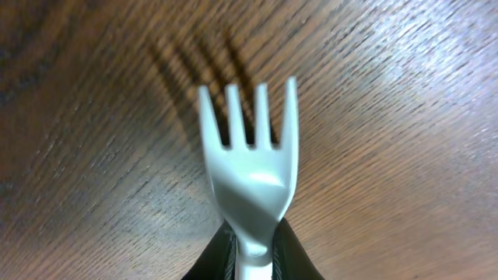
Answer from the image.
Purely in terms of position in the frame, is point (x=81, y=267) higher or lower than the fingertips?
lower
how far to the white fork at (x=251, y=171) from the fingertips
33 mm
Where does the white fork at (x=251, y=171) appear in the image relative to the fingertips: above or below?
above
